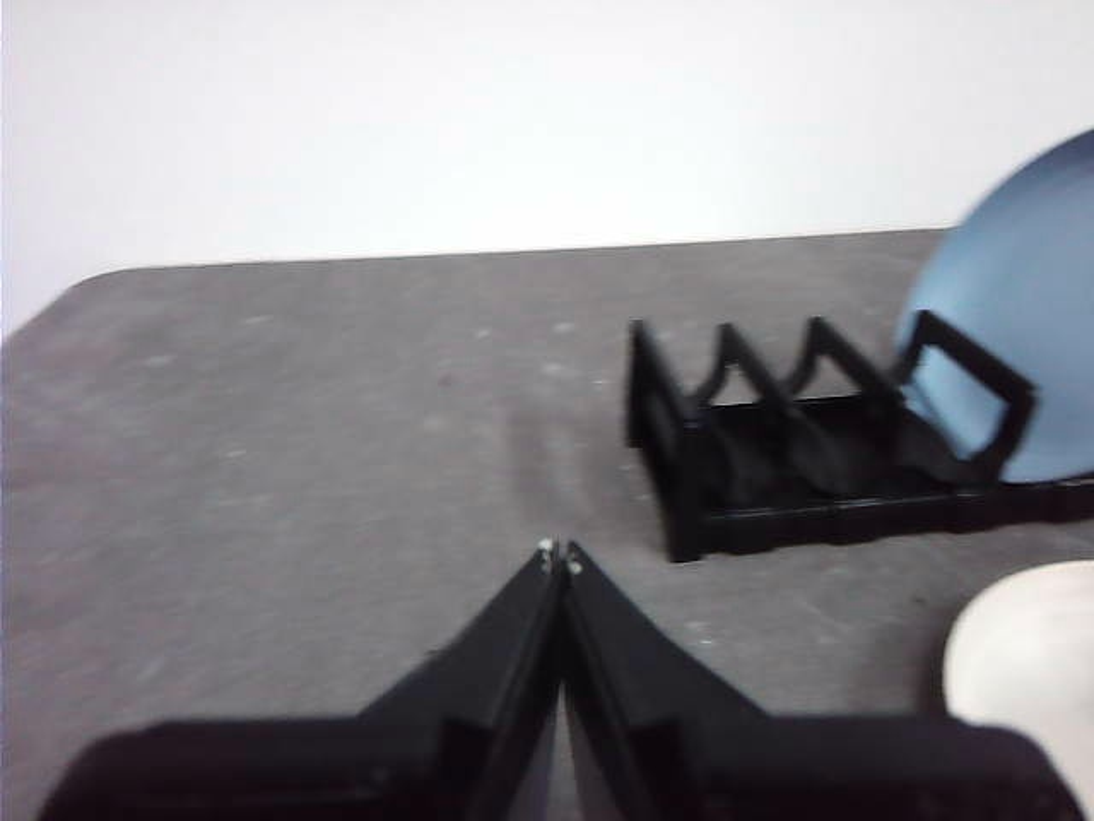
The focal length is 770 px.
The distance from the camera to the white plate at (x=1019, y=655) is 12.2 in.
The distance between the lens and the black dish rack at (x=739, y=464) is 16.0 in.
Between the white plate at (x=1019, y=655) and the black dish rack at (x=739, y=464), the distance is 5.9 in.
